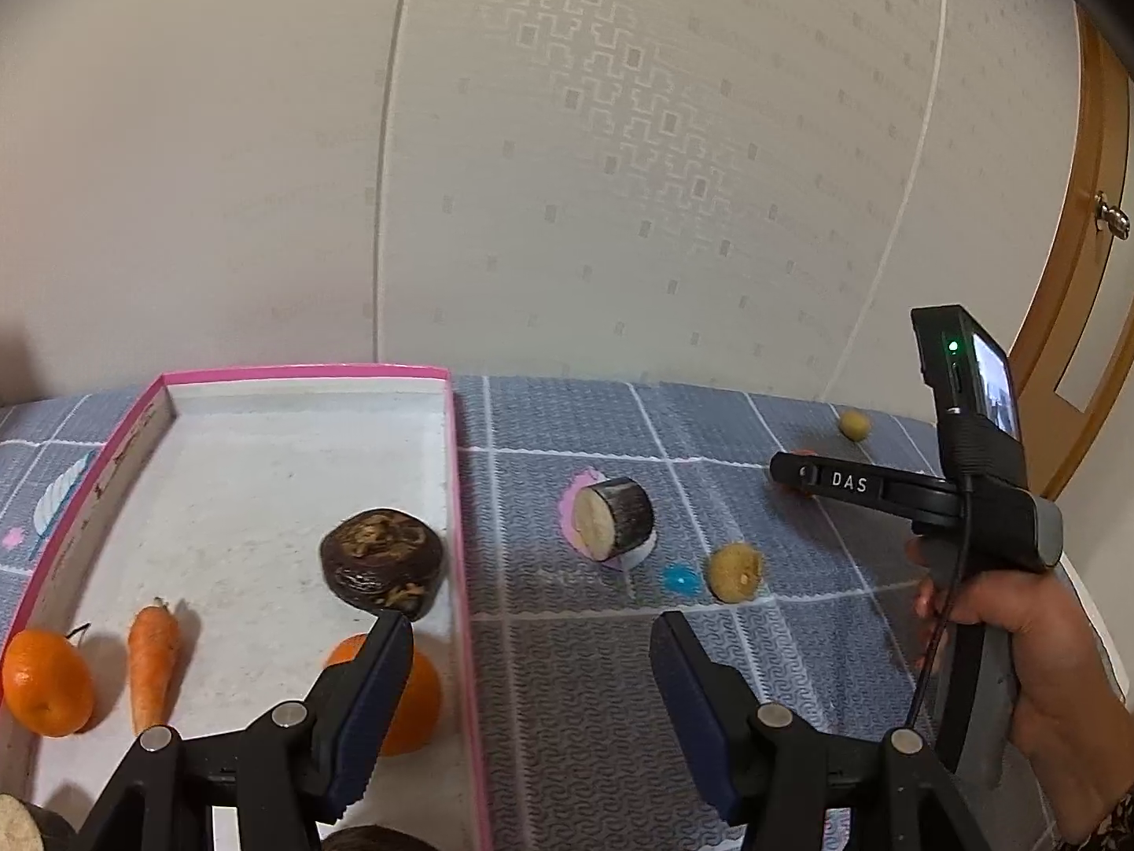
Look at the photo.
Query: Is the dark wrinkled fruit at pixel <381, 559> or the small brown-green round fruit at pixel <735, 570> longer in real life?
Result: the dark wrinkled fruit
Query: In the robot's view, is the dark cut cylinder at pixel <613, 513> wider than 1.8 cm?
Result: yes
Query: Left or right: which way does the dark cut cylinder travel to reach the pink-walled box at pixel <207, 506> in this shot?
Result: left
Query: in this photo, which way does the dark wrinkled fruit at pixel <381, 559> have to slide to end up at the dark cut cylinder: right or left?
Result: right
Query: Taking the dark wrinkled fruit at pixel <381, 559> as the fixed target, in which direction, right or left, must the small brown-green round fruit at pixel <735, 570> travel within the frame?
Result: left
